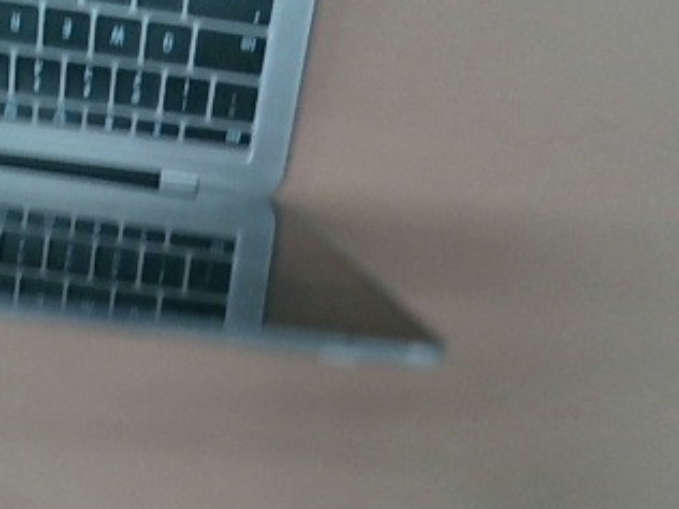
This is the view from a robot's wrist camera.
Question: Would you say the point at <622, 215> is behind the point at <84, 114>, depth-wise, from the camera's view?
Answer: yes

Question: Give the depth of the point at <29, 417> relative to the camera. (Unit: centimeters)
Answer: 36.2

Question: please estimate depth for the point at <448, 222>
(Unit: centimeters)
Answer: 36.9

Question: Determine the distance from the point at <267, 428> to the point at <622, 215>. (Unit: centimeters)
Answer: 18.4

Question: Judging by depth only, is the point at <267, 428> nearer to the viewer than the point at <13, 9>?
Answer: no

Question: Range to the point at <282, 52> in centimeters?
Answer: 32.1

Question: How distant is the point at <84, 114> from the point at <13, 9> in centimeters?
Answer: 4.6

